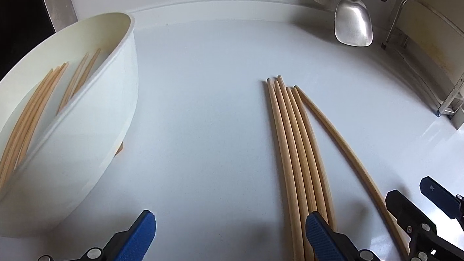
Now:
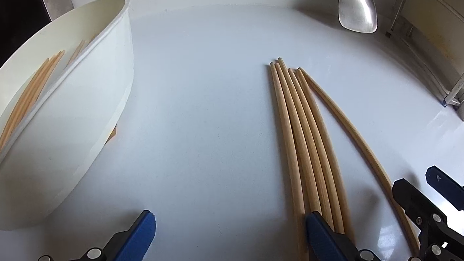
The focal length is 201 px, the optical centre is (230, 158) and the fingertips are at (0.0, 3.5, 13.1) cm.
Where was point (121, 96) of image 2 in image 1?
[127, 114]
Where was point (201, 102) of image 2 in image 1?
[201, 118]
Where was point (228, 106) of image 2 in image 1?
[227, 122]
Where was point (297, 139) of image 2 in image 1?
[292, 155]
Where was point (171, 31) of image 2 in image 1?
[173, 47]
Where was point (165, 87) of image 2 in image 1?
[168, 103]
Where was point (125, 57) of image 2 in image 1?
[131, 77]
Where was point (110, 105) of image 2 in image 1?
[118, 123]
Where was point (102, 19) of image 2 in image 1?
[107, 34]
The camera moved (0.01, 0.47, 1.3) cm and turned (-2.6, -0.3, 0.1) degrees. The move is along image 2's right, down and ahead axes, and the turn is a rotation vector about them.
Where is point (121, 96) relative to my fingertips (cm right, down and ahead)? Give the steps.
In image 1: (127, 114)
Lens distortion: too large to triangulate
Estimated depth ~ 13.5 cm
Right of the camera ~ -8.6 cm
Down from the camera ~ -4.9 cm
Offset = (right, down, depth) - fingertips = (-8.6, -4.9, 13.5) - (0.0, 3.5, 13.1) = (-8.6, -8.4, 0.4) cm
Would closing now pinch that exact spot? no
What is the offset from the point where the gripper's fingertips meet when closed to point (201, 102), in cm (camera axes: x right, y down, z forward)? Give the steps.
In image 1: (201, 118)
Lens distortion: small
Without the rotation = (201, 118) rotated by (2.6, 0.3, -0.1) degrees = (202, 109)
Parallax in y = 109 - 102 = 7 px, too small to triangulate
Estimated depth ~ 16.1 cm
Right of the camera ~ -2.5 cm
Down from the camera ~ -4.6 cm
Offset = (right, down, depth) - fingertips = (-2.5, -4.6, 16.1) - (0.0, 3.5, 13.1) = (-2.5, -8.1, 3.0) cm
Would closing now pinch that exact spot? no
